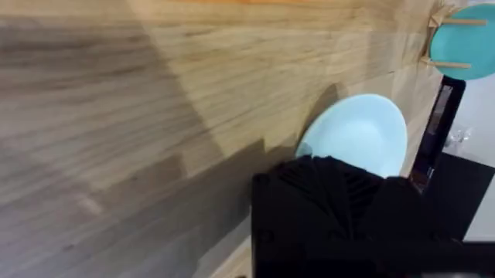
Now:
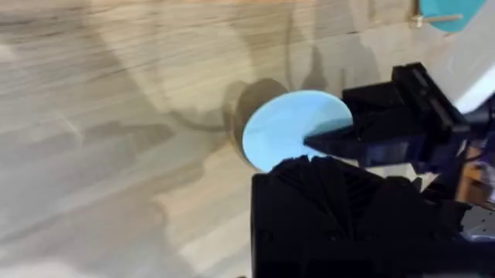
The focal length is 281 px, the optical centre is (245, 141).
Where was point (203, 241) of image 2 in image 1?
out of view
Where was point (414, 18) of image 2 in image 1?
[424, 60]
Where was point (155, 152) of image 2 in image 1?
[216, 239]
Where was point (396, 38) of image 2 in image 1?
[408, 78]
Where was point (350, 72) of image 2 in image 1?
hidden
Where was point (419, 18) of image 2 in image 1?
[427, 61]
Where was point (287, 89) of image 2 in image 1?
hidden
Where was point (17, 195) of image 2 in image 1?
out of view
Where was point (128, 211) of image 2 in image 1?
out of view
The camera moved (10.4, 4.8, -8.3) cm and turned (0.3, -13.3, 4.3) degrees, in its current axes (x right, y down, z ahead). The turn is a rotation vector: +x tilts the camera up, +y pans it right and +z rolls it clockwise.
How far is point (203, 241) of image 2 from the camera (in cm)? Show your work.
Same point in image 1: out of view, so can't triangulate
Estimated depth: about 30.9 cm
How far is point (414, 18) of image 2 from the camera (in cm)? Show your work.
Same point in image 1: (424, 60)
Lens distortion: small
With the camera's turn undone = (424, 60) rotated by (-0.3, 13.3, -4.3) degrees = (525, 26)
Shift in x = 525 - 414 = 111 px
Pixels from centre = 525 - 245 = 280 px
Depth = (focal length * move right - pixels from centre * move ahead) / shift = (281 * 10.4 - 280 * (-8.3)) / 111 = (2922.4 - (-2324)) / 111 = 5246.4 / 111 = 47.3 cm
